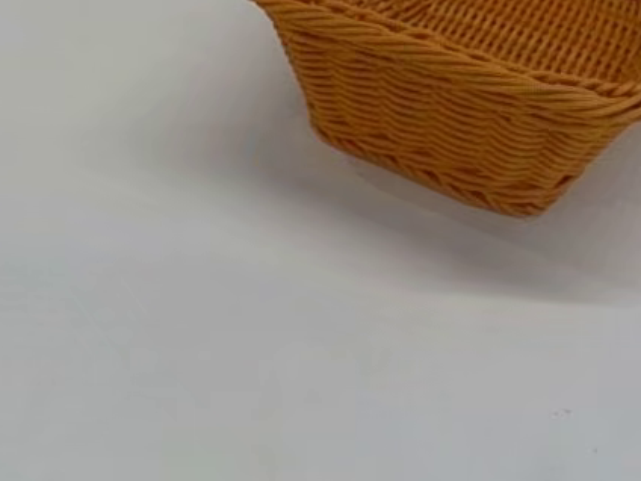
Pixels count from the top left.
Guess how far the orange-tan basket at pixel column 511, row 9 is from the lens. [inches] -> 23.5 in
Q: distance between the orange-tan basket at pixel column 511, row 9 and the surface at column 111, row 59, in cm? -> 24.3 cm
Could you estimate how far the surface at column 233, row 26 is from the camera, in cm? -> 56.8 cm
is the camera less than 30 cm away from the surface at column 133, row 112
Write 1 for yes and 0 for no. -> 0
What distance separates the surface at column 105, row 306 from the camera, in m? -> 0.388 m
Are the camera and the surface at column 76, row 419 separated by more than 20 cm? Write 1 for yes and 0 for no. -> 1
